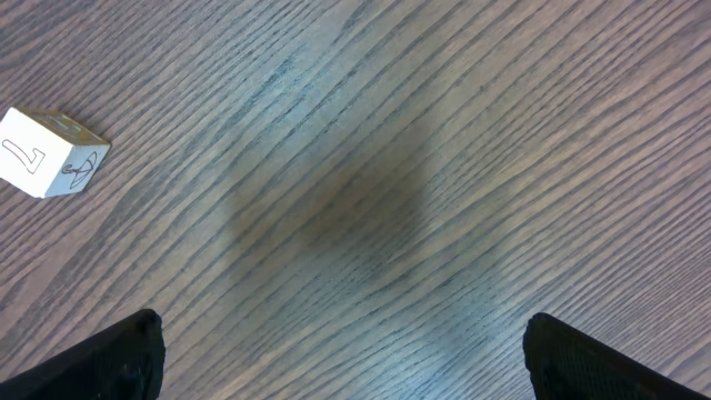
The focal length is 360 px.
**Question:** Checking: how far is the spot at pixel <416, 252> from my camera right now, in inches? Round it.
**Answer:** 8 inches from the camera.

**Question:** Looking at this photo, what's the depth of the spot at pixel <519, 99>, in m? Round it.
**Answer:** Depth: 0.19 metres.

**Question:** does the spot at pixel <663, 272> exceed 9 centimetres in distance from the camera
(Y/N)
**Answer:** Y

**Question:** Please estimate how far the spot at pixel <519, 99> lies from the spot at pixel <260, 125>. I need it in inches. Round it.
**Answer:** 5 inches

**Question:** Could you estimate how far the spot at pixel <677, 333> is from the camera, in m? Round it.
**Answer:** The camera is 0.22 metres from the spot at pixel <677, 333>.

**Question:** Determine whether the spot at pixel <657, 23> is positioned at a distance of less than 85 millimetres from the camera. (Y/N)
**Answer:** N

